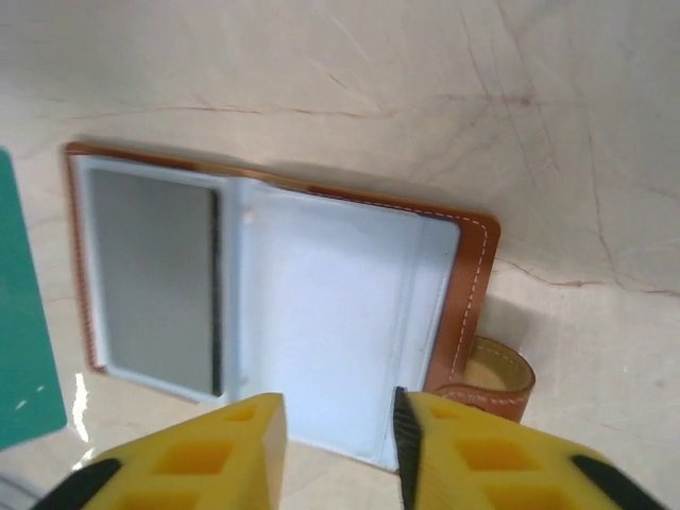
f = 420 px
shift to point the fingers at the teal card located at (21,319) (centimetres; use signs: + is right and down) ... [-8.3, -1.1]
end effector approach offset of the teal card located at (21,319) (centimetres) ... 2.1
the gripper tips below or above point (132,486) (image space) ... above
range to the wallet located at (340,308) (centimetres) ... 13.5
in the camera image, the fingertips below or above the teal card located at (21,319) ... below
